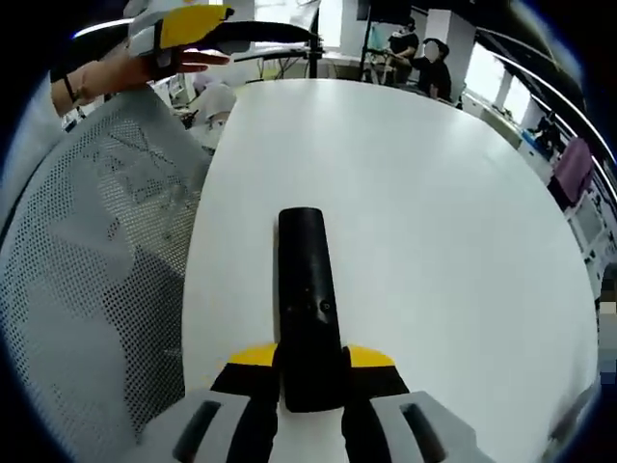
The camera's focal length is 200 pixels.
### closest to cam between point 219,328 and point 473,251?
Point 219,328.

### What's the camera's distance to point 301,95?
0.388 m.

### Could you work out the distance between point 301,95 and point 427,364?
0.538 m.

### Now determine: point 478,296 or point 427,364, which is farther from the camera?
Point 478,296.

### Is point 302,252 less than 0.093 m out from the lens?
No.

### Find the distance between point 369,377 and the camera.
0.074 m.

